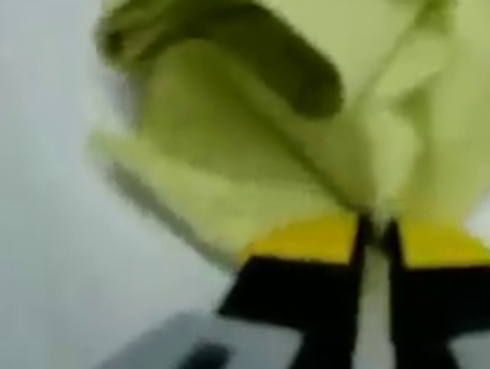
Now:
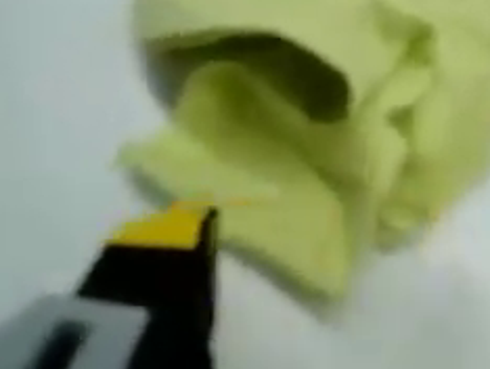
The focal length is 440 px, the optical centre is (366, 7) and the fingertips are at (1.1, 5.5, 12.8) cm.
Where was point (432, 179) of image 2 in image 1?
[458, 173]
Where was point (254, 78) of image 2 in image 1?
[234, 60]
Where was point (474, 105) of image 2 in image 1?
out of view
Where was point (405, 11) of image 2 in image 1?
out of view
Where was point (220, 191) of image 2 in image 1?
[206, 191]
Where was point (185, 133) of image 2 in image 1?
[163, 127]
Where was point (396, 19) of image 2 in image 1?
out of view
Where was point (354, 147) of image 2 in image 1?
[355, 143]
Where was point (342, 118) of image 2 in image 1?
[341, 106]
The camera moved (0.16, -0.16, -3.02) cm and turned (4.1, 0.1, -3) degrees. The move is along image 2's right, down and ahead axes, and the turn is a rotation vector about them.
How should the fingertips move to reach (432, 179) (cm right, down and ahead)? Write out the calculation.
Same point in image 1: (458, 173)
Lens distortion: noticeable, but triangulation still works here
Without the rotation = (458, 173) rotated by (-4.1, -0.1, 3) degrees = (450, 215)
Parallax in y = 215 - 179 = 36 px
Pixels from centre = 215 - 7 = 208 px
Depth = (focal length * move down - pixels from centre * move ahead) / parallax = (440 * (-0.16) - 208 * (-3.02)) / 36 = (-70.4 - (-628.16)) / 36 = 557.76 / 36 = 15.5 cm
Right of the camera ~ 2.5 cm
Down from the camera ~ 6.4 cm
From the fingertips = (right, down, depth) - fingertips = (2.5, 6.4, 15.5) - (1.1, 5.5, 12.8) = (1.4, 0.9, 2.7) cm
Would closing now pinch that exact spot? no
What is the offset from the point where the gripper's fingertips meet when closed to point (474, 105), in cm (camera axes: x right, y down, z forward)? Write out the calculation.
Same point in image 1: out of view, so can't triangulate
Estimated depth ~ 18.4 cm
Right of the camera ~ 4.7 cm
Down from the camera ~ 4.3 cm
From the fingertips = (right, down, depth) - fingertips = (4.7, 4.3, 18.4) - (1.1, 5.5, 12.8) = (3.6, -1.2, 5.6) cm
Would closing now pinch that exact spot? no
